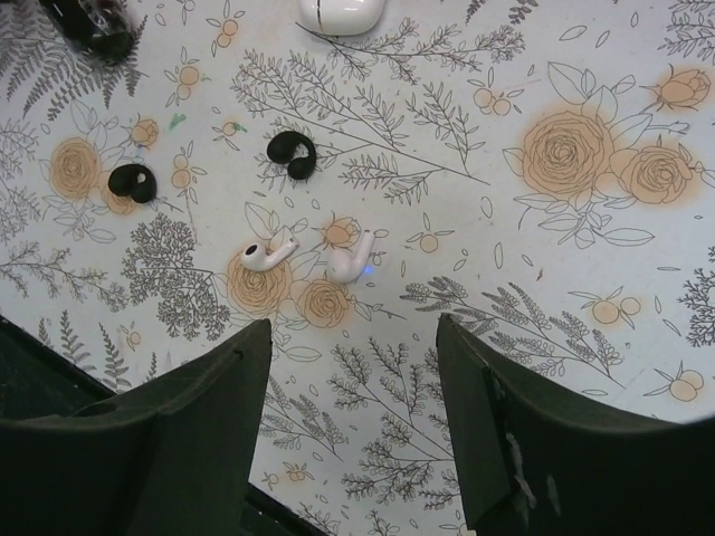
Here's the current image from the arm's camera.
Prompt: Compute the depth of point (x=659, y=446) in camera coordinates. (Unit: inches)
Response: 1.7 inches.

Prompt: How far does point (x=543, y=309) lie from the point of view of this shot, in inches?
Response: 8.3 inches.

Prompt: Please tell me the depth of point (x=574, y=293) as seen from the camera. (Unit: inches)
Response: 8.2 inches.

